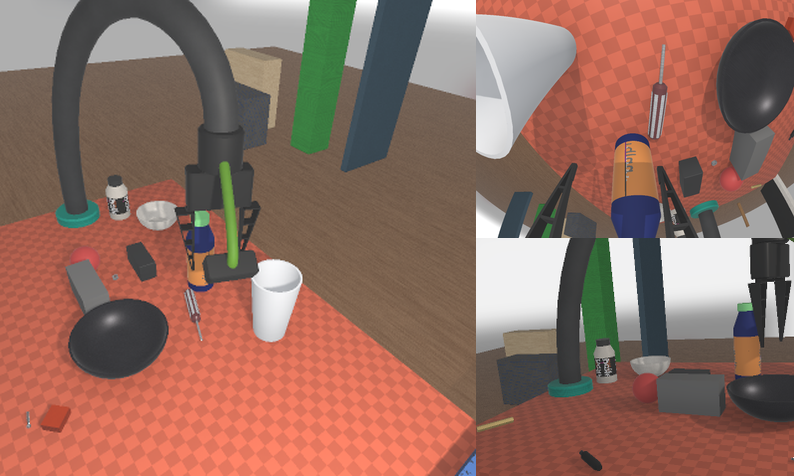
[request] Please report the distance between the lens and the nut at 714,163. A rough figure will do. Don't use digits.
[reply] two hundred thirty-three millimetres
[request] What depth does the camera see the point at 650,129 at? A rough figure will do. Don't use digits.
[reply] one hundred seventy-five millimetres
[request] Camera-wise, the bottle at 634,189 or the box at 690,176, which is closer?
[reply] the bottle
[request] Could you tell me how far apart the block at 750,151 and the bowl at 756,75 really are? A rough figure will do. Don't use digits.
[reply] one hundred four millimetres
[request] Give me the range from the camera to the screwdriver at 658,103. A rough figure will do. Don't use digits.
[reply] one hundred fifty-three millimetres
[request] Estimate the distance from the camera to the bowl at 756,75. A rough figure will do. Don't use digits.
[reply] one hundred forty-seven millimetres
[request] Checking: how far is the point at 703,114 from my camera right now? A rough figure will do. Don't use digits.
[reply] one hundred eighty-two millimetres
